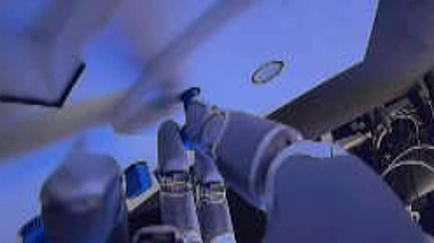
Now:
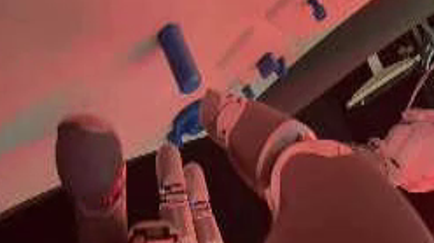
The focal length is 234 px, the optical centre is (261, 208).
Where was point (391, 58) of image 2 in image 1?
[343, 132]
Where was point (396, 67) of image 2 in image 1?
[349, 140]
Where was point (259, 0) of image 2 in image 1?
[76, 105]
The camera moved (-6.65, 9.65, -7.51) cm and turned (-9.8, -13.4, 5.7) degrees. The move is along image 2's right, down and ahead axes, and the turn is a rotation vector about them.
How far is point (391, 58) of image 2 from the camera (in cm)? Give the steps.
In image 1: (343, 132)
Lens distortion: too large to triangulate
Depth by eye ≈ 131.2 cm
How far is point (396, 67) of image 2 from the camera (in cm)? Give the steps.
In image 1: (349, 140)
Lens distortion: too large to triangulate
Depth by eye ≈ 127.2 cm
